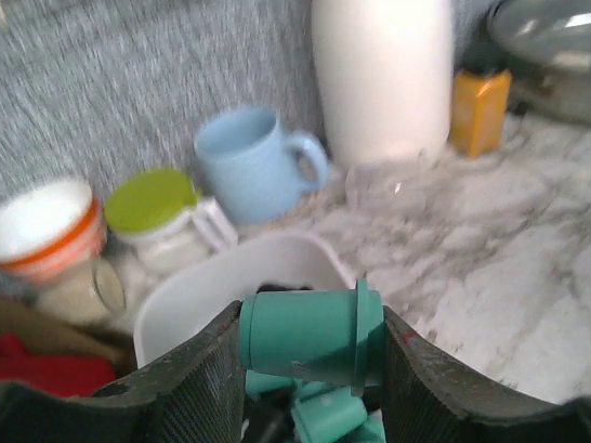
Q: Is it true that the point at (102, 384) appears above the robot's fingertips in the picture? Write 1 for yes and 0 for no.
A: 0.
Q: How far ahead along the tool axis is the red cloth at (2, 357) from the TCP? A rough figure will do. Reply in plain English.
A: About 2 inches.
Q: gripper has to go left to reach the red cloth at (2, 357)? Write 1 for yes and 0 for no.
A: 1
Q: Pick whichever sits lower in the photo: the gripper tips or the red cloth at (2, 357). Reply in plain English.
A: In the photo, the red cloth at (2, 357) appears lower than the gripper tips.
